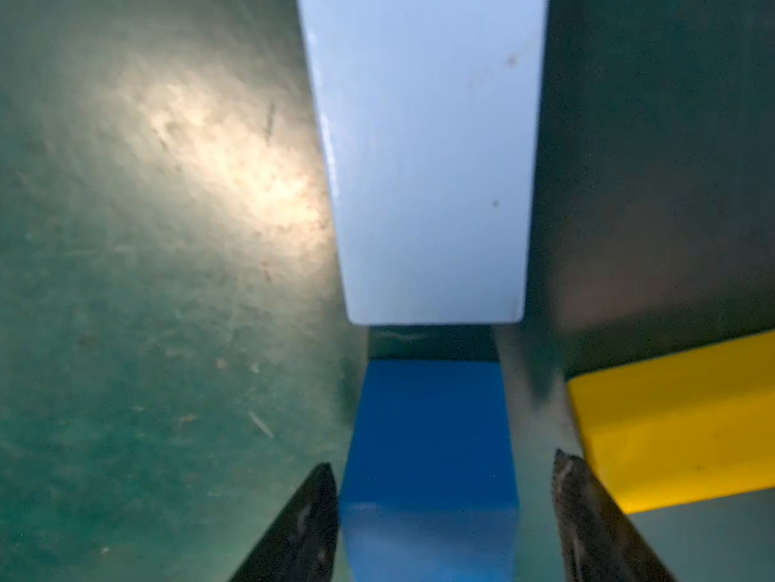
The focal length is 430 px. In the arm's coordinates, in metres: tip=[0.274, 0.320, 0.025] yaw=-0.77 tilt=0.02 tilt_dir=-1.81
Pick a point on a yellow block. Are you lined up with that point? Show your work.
Yellow block: at (737, 412)
Where the gripper would land: (458, 513)
Error right in the picture: about 0.052 m
Error up in the picture: about 0.028 m
Picture right, in the arm's axes = (cos(yaw), sin(yaw)) = (cos(-0.77), sin(-0.77)) = (0.718, -0.696)
Picture up, in the arm's axes = (-sin(yaw), cos(yaw)) = (0.696, 0.718)
Move = error right * picture right + error up * picture up = 0.052 * (0.718, -0.696) + 0.028 * (0.696, 0.718) = (0.057, -0.016) m
Goal = tip + move = (0.274, 0.320) + (0.057, -0.016) = (0.331, 0.304) m
Length of the move = sqrt(0.057^2 + (-0.016)^2) = 0.059 m
Lined up (within 0.02 m)? 0.059 >= 0.02, so no
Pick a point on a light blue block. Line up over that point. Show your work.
Light blue block: at (423, 106)
Where the gripper would land: (458, 513)
Error right in the picture: about -0.006 m
Error up in the picture: about 0.079 m
Picture right, in the arm's axes = (cos(yaw), sin(yaw)) = (cos(-0.77), sin(-0.77)) = (0.718, -0.696)
Picture up, in the arm's axes = (-sin(yaw), cos(yaw)) = (0.696, 0.718)
Move = error right * picture right + error up * picture up = -0.006 * (0.718, -0.696) + 0.079 * (0.696, 0.718) = (0.051, 0.061) m
Goal = tip + move = (0.274, 0.320) + (0.051, 0.061) = (0.325, 0.381) m
Length of the move = sqrt(0.051^2 + 0.061^2) = 0.080 m
Already lined up (within 0.02 m)? 0.080 >= 0.02, so no
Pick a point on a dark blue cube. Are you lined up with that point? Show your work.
Dark blue cube: at (426, 475)
Where the gripper would land: (458, 513)
Error right in the picture: about -0.006 m
Error up in the picture: about 0.025 m
Picture right, in the arm's axes = (cos(yaw), sin(yaw)) = (cos(-0.77), sin(-0.77)) = (0.718, -0.696)
Picture up, in the arm's axes = (-sin(yaw), cos(yaw)) = (0.696, 0.718)
Move = error right * picture right + error up * picture up = -0.006 * (0.718, -0.696) + 0.025 * (0.696, 0.718) = (0.013, 0.022) m
Goal = tip + move = (0.274, 0.320) + (0.013, 0.022) = (0.287, 0.342) m
Length of the move = sqrt(0.013^2 + 0.022^2) = 0.026 m
Lined up (within 0.02 m)? 0.026 >= 0.02, so no
